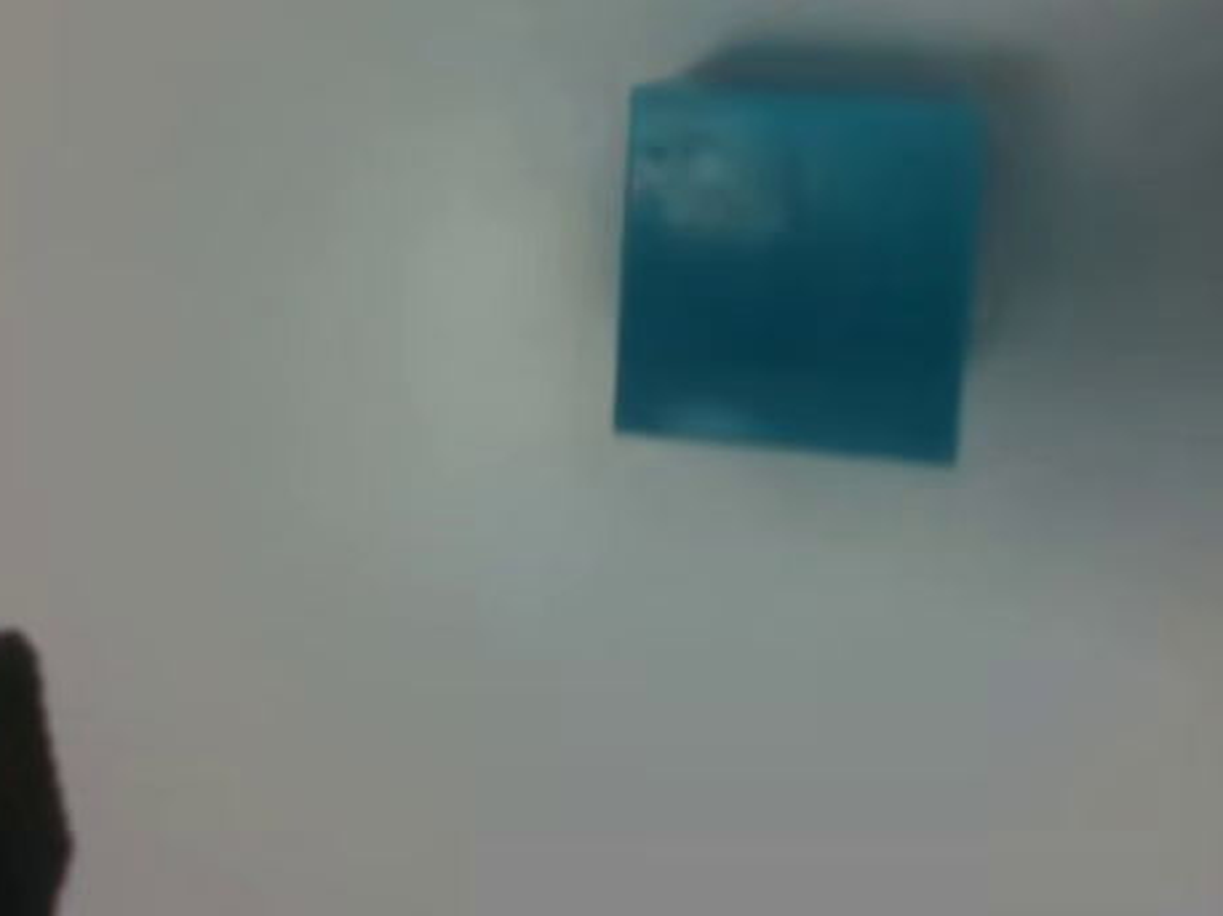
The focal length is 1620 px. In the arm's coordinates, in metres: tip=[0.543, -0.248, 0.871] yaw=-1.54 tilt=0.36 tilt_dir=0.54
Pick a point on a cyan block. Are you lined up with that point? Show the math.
Cyan block: pixel (802, 220)
Spot straight below the gripper: (788, 413)
Gap right in the picture ≈ 0.004 m
Gap up in the picture ≈ 0.031 m
Picture right, in the arm's axes = (cos(yaw), sin(yaw)) = (cos(-1.54), sin(-1.54)) = (0.031, -1.000)
Picture up, in the arm's axes = (-sin(yaw), cos(yaw)) = (1.000, 0.031)
Move = gap right × picture right + gap up × picture up = 0.004 × (0.031, -1.000) + 0.031 × (1.000, 0.031) = (0.031, -0.003) m
Target = tip + move = (0.543, -0.248) + (0.031, -0.003) = (0.574, -0.251) m
Length of the move = √(0.031² + (-0.003)²) = 0.031 m
Lined up (within 0.02 m)? 0.031 ≥ 0.02, so no
